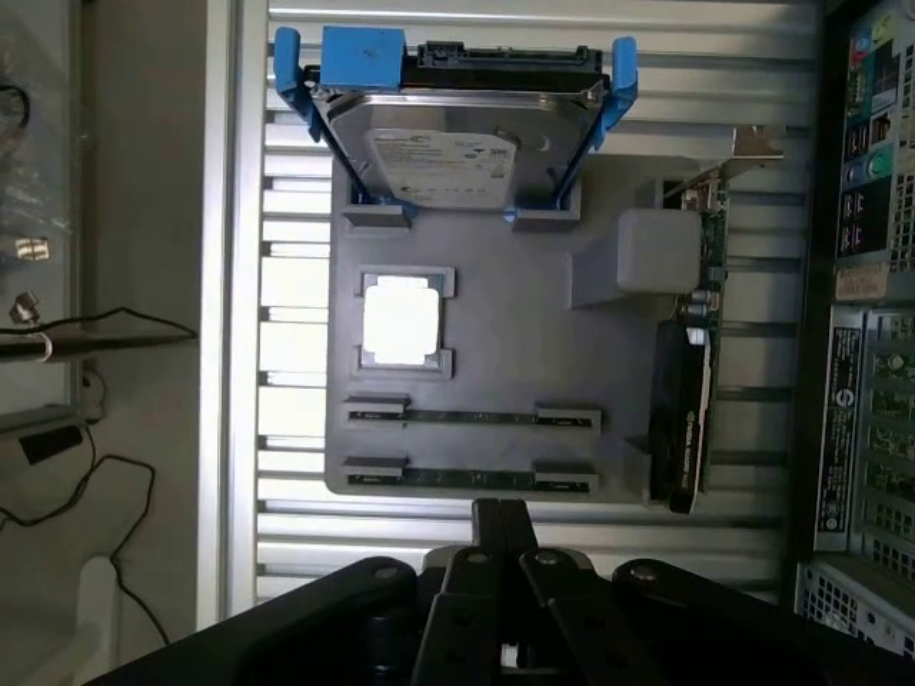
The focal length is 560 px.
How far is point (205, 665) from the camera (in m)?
0.076
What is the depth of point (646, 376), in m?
0.329
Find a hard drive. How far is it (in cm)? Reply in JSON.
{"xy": [446, 127], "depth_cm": 20.6}
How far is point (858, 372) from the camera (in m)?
0.316
